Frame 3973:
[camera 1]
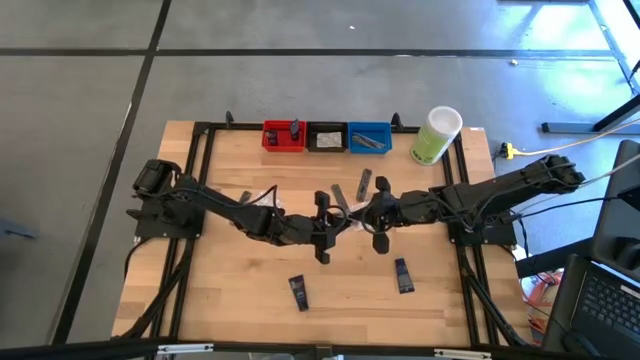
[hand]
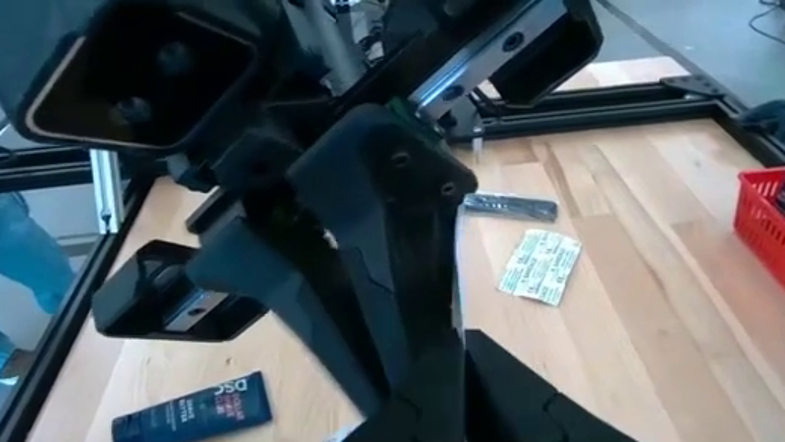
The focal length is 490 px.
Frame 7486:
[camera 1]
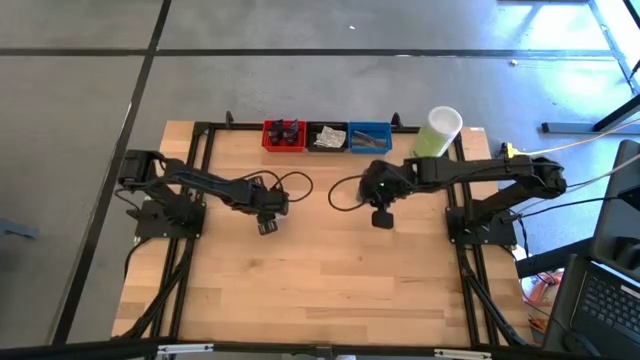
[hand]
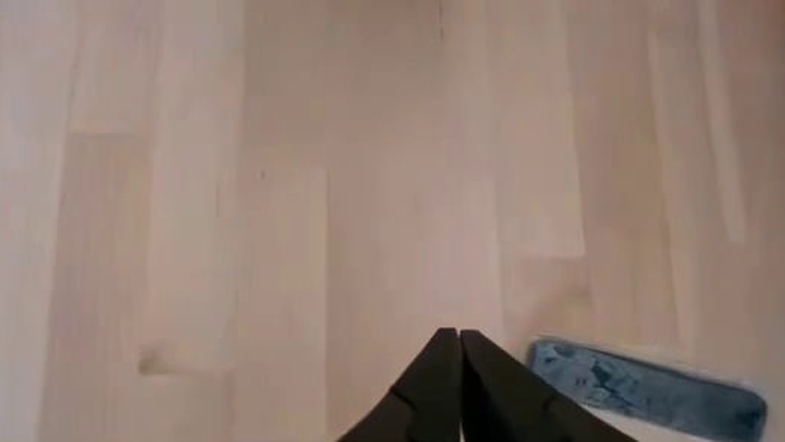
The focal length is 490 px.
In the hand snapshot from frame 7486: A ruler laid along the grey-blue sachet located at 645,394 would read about 12.8 centimeters.
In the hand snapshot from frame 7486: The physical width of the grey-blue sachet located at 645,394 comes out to 3.1 centimeters.
